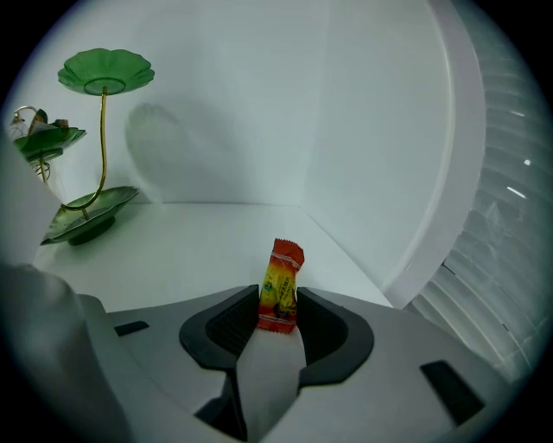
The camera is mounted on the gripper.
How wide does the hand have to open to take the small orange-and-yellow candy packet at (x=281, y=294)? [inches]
1.2 inches

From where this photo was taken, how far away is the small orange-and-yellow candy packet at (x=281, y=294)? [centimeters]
10.3 centimeters

